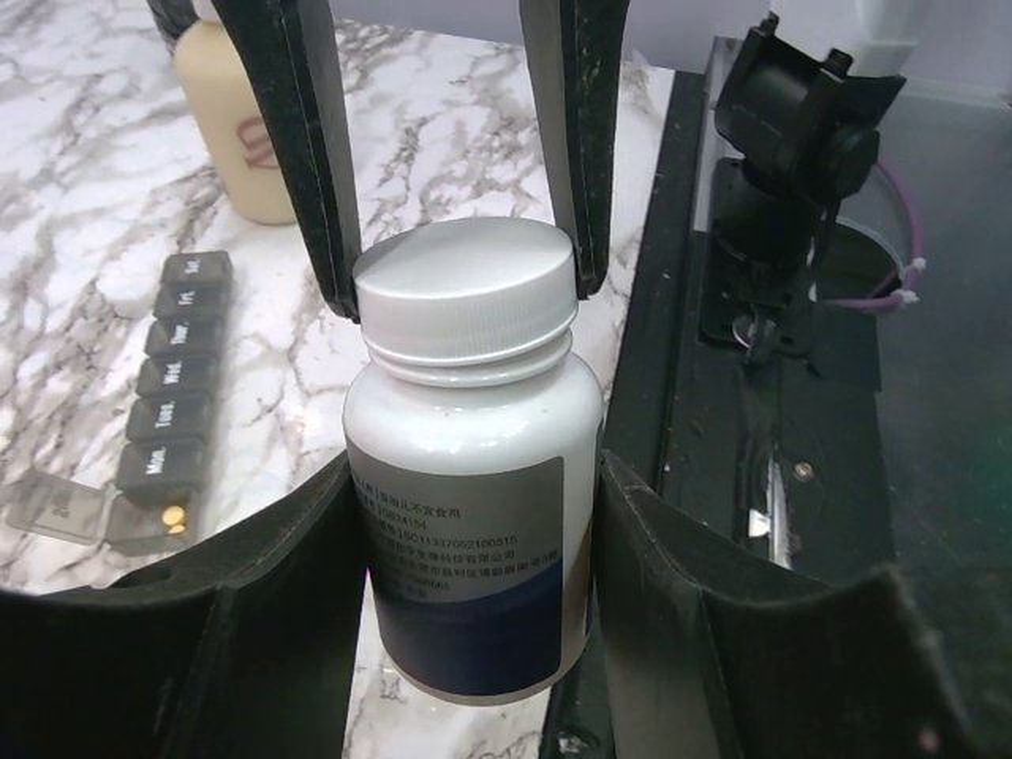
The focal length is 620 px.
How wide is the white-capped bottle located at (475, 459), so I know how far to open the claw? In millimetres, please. 44mm
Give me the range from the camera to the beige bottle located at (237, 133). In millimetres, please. 389mm
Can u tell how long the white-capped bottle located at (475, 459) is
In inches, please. 3.8in
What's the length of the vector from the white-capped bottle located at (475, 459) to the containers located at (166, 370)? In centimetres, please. 31.0cm
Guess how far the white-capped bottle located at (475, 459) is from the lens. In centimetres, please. 10.0cm
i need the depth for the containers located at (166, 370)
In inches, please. 13.6in
